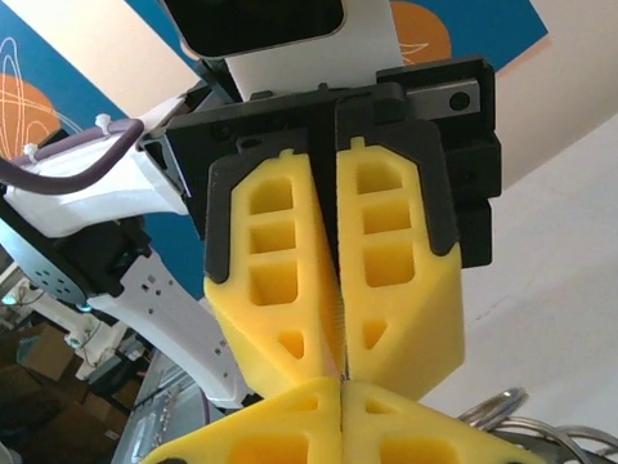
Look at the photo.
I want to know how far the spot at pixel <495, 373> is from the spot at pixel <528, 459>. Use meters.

0.502 m.

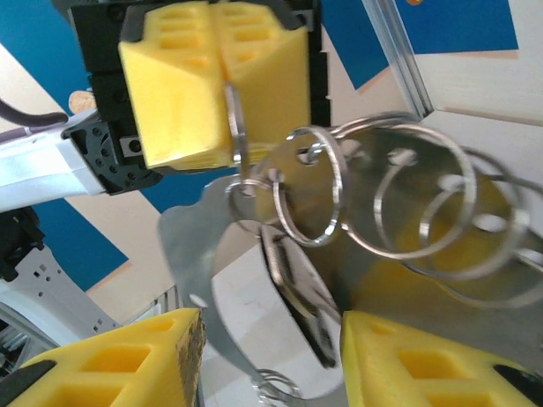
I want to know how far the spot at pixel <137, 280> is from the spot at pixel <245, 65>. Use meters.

0.812 m.

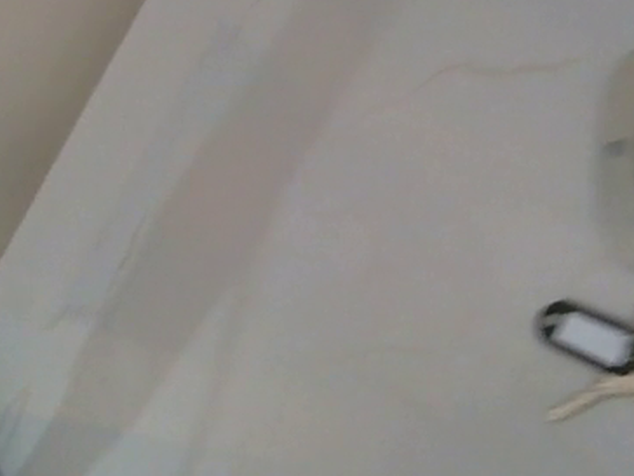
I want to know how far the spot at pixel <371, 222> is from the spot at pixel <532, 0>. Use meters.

0.154 m.

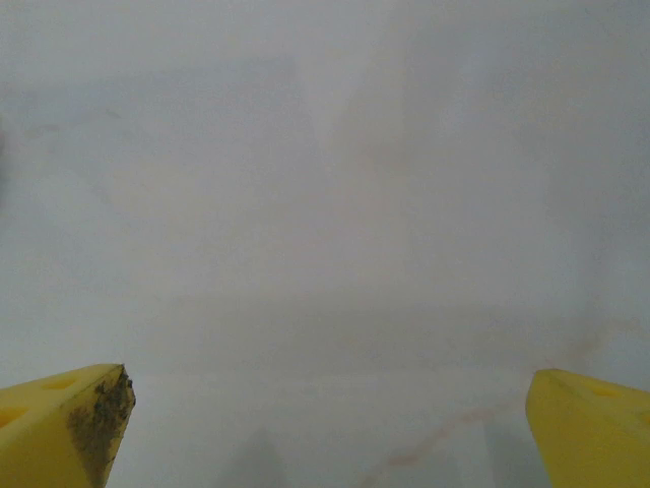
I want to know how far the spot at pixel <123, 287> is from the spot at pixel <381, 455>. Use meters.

0.124 m.

